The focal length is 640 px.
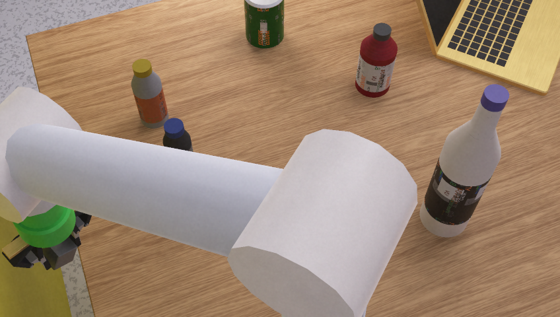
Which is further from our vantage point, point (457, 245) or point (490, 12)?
point (490, 12)

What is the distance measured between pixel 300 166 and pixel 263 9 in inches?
30.14

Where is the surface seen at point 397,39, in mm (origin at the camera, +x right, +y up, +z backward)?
(228, 230, -1246)

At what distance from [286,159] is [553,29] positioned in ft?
1.969

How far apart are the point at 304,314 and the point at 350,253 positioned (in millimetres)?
70

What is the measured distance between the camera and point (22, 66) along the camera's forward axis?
7.178 feet

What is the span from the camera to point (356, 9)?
1293 millimetres

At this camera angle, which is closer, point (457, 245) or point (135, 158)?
point (135, 158)

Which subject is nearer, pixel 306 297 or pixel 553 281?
pixel 306 297

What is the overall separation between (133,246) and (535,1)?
3.015 ft

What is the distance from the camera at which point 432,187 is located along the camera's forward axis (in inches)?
37.13

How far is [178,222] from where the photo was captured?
48.0 cm

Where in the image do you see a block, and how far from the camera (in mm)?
(61,253), 858 mm

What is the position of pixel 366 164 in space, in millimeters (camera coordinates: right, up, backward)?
(56, -4, -420)

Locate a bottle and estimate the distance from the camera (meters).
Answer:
(148, 94), 1.048 meters

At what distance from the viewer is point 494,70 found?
1184 mm

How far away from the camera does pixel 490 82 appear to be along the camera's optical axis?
118.4 centimetres

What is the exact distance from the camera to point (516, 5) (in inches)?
50.50

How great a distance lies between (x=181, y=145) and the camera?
990 millimetres
